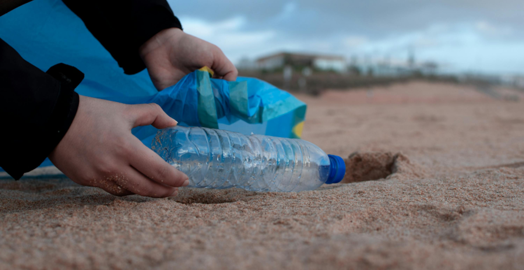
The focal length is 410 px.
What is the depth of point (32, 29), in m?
0.492
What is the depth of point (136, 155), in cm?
30.9
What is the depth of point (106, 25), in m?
0.443
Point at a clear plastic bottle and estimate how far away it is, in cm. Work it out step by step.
Pixel: (246, 159)
Edge pixels: (152, 147), (344, 173)
Size in the image = sqrt((344 - 152)**2 + (173 - 147)**2) = 194 px
True size ~ 21.0 cm
Distance = focal length * true size / size in the image = 410 * 21.0 / 194 = 44.4 cm
